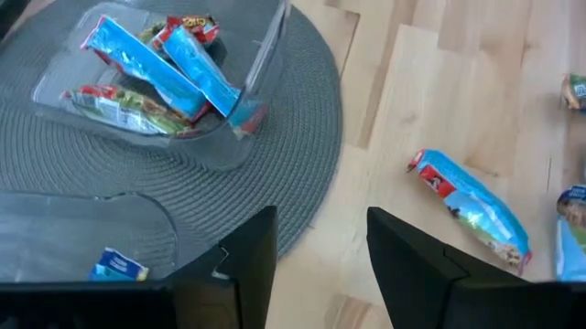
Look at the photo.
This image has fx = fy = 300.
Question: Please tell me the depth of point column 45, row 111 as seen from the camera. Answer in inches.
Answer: 11.3 in

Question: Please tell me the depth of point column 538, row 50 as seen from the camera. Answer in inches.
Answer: 12.3 in

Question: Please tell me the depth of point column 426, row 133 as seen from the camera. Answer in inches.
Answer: 11.2 in

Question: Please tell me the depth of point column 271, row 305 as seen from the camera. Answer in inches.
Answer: 9.4 in

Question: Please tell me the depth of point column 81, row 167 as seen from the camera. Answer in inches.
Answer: 10.7 in

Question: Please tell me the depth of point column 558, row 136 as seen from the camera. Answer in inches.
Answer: 11.1 in

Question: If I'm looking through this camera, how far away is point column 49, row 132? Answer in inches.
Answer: 11.1 in

